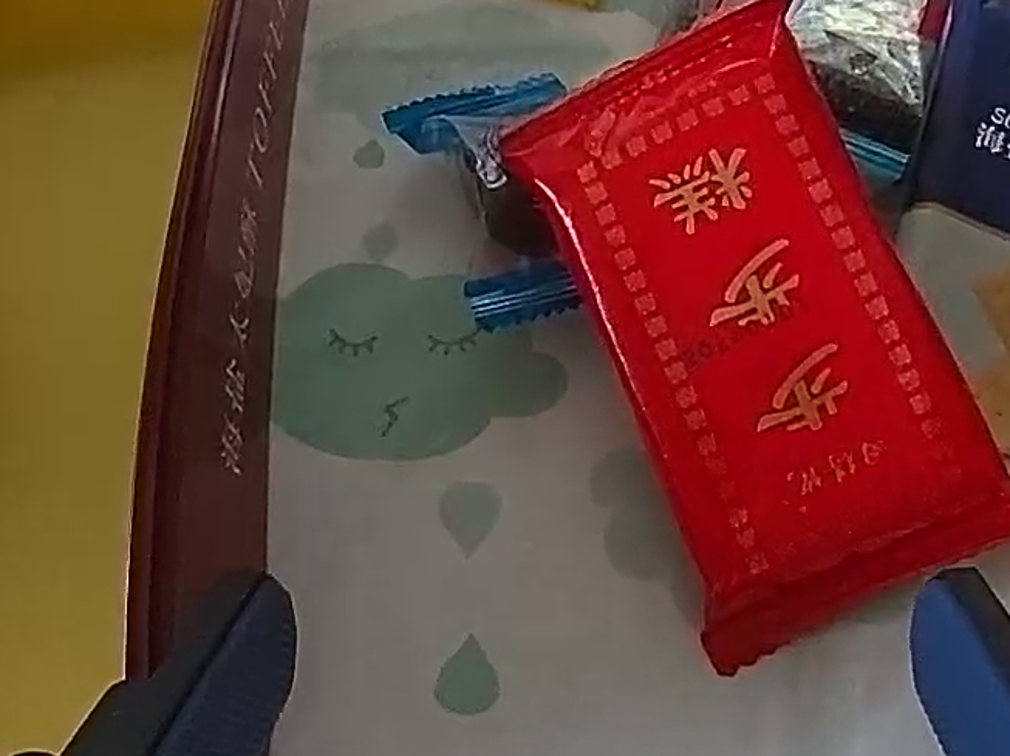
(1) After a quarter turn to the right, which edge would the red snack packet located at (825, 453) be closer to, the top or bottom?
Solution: bottom
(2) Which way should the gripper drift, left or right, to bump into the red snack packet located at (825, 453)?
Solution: right
